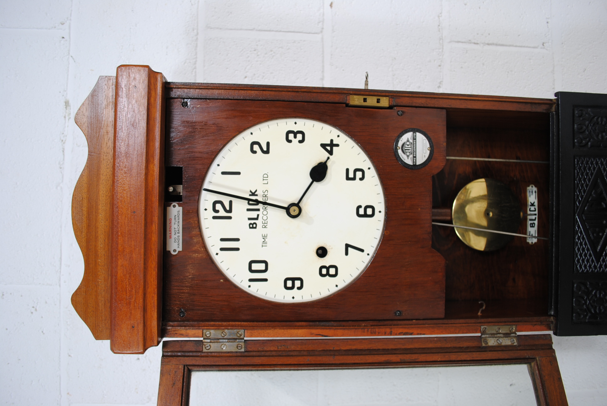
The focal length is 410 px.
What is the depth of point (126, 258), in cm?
50.3
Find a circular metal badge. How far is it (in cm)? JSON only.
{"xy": [413, 148], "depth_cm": 55.6}
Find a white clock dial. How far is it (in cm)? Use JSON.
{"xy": [291, 214], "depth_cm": 53.4}
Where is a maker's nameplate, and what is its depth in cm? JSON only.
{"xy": [531, 213], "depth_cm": 66.8}
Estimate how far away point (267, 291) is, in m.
0.541
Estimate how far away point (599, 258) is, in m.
0.564
